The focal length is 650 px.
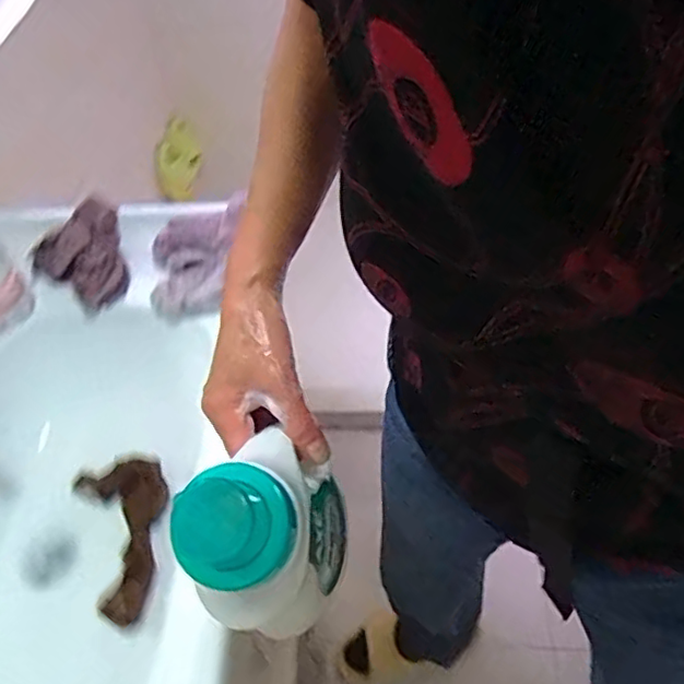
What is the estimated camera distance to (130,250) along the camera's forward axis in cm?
87.5

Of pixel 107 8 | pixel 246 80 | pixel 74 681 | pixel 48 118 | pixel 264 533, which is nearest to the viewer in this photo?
pixel 264 533

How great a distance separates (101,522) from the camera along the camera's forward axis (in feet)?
2.561

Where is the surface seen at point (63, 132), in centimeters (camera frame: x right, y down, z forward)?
(-57.0, -42.9, 133.9)

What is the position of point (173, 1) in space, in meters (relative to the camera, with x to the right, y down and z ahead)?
(-0.443, -0.894, 1.715)

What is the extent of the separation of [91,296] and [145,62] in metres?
1.112

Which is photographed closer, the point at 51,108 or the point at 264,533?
the point at 264,533

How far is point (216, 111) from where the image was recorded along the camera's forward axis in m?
1.977

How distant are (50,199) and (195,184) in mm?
659

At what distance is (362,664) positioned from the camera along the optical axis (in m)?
1.190

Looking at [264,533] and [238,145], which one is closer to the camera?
[264,533]

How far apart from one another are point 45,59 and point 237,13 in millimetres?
840

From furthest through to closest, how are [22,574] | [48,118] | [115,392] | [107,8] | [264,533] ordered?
[107,8], [48,118], [115,392], [22,574], [264,533]

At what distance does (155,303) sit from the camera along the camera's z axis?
2.640ft

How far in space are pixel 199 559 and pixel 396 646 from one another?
3.309ft

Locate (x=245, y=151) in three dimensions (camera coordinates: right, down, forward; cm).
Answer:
(-30.8, -60.8, 208.4)

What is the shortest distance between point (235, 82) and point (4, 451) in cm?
155.9

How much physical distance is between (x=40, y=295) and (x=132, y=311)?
0.118 m

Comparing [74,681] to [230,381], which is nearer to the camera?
[230,381]

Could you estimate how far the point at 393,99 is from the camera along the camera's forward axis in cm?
20.8

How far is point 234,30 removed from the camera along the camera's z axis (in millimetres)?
1952

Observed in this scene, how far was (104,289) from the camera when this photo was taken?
2.692ft

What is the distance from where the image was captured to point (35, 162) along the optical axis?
1235 mm
